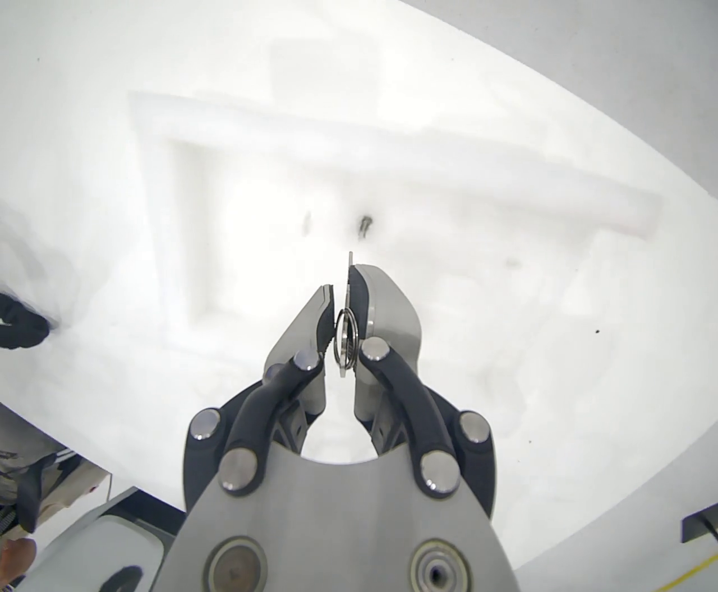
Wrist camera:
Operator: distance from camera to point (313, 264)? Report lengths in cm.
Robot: 19.6 cm
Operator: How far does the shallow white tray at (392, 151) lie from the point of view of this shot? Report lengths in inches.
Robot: 6.6 in
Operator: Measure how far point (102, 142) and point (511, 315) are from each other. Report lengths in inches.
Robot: 13.4 in
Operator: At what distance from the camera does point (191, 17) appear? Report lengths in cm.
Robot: 16.0 cm
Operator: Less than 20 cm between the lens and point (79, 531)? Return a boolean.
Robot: false
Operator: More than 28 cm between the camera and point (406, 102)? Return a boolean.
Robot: false
